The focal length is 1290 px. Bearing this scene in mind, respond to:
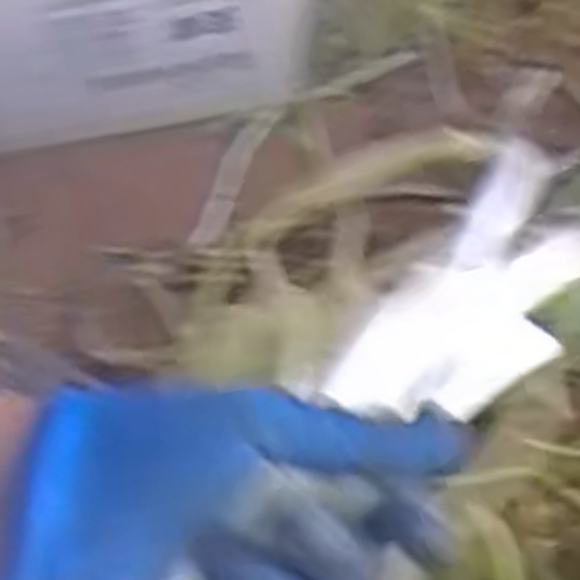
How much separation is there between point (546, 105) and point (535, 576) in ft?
1.641

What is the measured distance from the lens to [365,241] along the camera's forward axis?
858 mm

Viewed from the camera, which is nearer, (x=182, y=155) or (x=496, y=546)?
(x=496, y=546)

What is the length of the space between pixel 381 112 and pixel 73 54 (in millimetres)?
246

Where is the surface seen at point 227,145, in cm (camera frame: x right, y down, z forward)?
(-4.5, -10.4, 92.7)

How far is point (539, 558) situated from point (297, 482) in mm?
313

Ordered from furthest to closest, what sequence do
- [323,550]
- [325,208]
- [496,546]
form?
[325,208] > [496,546] > [323,550]

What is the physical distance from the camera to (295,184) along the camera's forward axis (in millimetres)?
929

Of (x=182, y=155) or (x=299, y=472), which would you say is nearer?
(x=299, y=472)

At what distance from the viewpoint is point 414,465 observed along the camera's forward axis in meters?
0.329

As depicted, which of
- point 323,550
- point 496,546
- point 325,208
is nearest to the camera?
point 323,550

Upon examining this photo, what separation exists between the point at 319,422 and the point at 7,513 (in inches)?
3.13

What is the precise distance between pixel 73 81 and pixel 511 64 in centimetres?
35.9

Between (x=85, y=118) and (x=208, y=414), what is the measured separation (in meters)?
0.629

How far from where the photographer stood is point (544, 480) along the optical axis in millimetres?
631

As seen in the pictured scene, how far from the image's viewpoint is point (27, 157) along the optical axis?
933 millimetres

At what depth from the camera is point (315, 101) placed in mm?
967

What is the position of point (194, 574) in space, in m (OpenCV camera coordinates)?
(-0.024, 0.070, 0.321)

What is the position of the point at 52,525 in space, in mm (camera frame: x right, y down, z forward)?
(-57, 56, 310)

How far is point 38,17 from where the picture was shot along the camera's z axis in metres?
0.832

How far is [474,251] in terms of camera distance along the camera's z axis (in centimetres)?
84.6

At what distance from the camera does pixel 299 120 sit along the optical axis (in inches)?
37.70

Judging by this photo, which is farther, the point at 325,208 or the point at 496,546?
the point at 325,208
